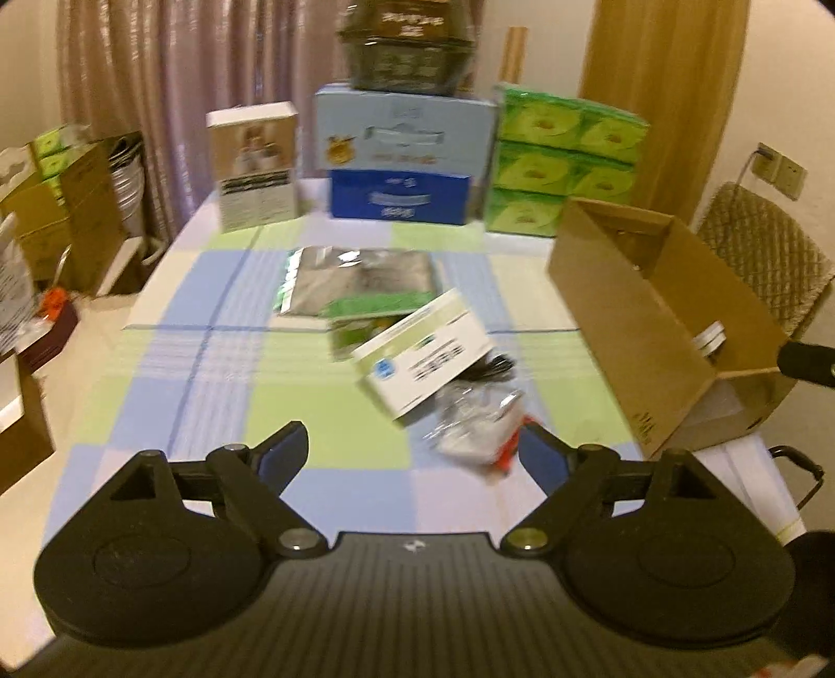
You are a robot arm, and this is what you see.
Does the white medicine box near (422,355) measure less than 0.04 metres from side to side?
No
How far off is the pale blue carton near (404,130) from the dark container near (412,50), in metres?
0.125 metres
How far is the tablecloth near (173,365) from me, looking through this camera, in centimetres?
35.6 centimetres
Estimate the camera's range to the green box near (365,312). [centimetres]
37.4 centimetres
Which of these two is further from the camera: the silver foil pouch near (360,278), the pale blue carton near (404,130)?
The pale blue carton
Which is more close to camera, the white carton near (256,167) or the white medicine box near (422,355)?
The white medicine box
